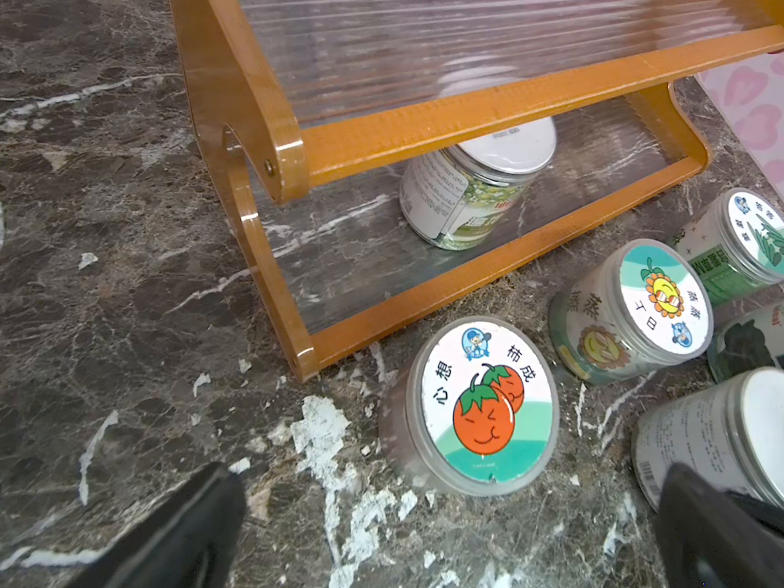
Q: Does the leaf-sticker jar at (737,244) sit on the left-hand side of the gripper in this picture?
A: nope
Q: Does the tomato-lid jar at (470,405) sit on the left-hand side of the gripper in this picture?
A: nope
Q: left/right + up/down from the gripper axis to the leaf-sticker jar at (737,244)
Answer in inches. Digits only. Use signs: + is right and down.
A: 9.6, 3.1
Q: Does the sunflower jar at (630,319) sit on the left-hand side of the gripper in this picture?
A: nope
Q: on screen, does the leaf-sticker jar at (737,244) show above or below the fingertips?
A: above
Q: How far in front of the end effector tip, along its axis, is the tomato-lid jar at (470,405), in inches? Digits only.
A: 3.9
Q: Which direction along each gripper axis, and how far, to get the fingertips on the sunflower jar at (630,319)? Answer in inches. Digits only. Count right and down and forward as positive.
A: 4.8, 3.4, 6.7
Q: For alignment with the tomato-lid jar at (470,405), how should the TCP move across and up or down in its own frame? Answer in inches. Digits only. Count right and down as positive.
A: 0.5, 3.2
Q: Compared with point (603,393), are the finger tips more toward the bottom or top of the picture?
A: bottom
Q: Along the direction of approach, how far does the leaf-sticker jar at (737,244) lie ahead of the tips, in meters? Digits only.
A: 0.259
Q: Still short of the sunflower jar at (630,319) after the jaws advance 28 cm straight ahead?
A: nope
